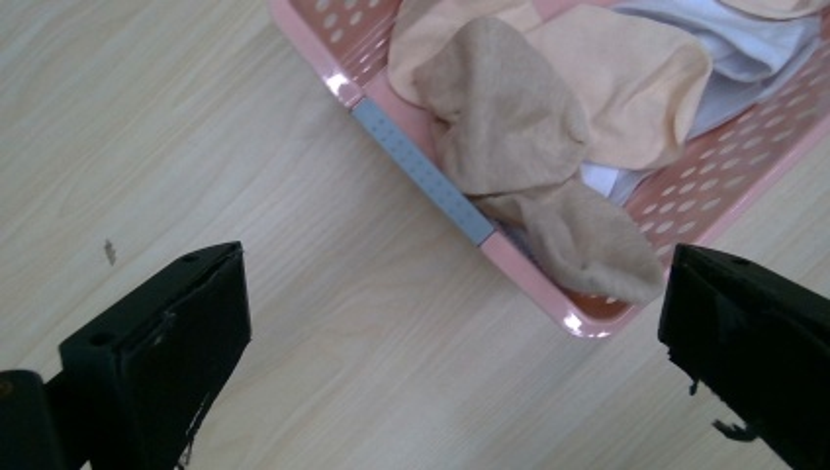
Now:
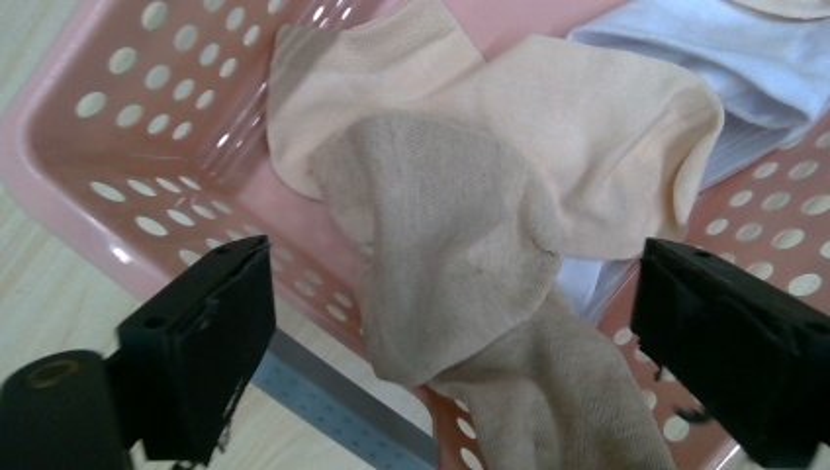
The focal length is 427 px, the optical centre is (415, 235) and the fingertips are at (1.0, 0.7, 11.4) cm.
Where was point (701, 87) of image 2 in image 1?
[696, 43]
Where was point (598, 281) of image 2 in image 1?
[614, 184]
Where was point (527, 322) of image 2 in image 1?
[560, 186]
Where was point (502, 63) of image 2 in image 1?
[557, 22]
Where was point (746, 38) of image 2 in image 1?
[734, 23]
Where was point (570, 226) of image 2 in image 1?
[596, 138]
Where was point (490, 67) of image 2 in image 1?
[548, 24]
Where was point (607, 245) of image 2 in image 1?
[623, 154]
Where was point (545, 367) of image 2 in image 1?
[571, 215]
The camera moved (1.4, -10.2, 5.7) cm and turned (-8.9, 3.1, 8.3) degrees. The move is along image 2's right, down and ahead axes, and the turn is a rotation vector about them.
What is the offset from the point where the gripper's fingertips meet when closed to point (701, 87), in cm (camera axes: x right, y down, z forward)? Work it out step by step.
In image 1: (696, 43)
Lens distortion: small
With the camera's turn undone = (696, 43) rotated by (8.9, -3.1, -8.3) degrees = (652, -76)
Shift in y = -76 - 87 = -163 px
Pixels from centre = -76 - 235 = -311 px
Depth = (focal length * move down - pixels from centre * move ahead) / shift = (427 * (-10.2) - (-311) * 5.7) / (-163) = (-4355.4 - (-1772.7)) / (-163) = -2582.7 / (-163) = 15.8 cm
Right of the camera ≈ 10.7 cm
Down from the camera ≈ -5.6 cm
From the fingertips = (right, down, depth) - fingertips = (10.7, -5.6, 15.8) - (1.0, 0.7, 11.4) = (9.7, -6.3, 4.4) cm
Would closing now pinch that exact spot? no
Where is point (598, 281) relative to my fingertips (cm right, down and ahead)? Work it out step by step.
In image 1: (614, 184)
Lens distortion: small
With the camera's turn undone = (614, 184) rotated by (8.9, -3.1, -8.3) degrees = (579, 90)
Shift in y = 90 - 281 = -191 px
Pixels from centre = 90 - 235 = -145 px
Depth = (focal length * move down - pixels from centre * move ahead) / shift = (427 * (-10.2) - (-145) * 5.7) / (-191) = (-4355.4 - (-826.5)) / (-191) = -3528.9 / (-191) = 18.5 cm
Right of the camera = (x - centre x) * depth / focal length = (598 - 415) * 18.5 / 427 = 7.9 cm
Down from the camera = (y - centre y) * depth / focal length = (281 - 235) * 18.5 / 427 = 2.0 cm
From the fingertips = (right, down, depth) - fingertips = (7.9, 2.0, 18.5) - (1.0, 0.7, 11.4) = (6.9, 1.3, 7.1) cm
Would closing now pinch that exact spot? no
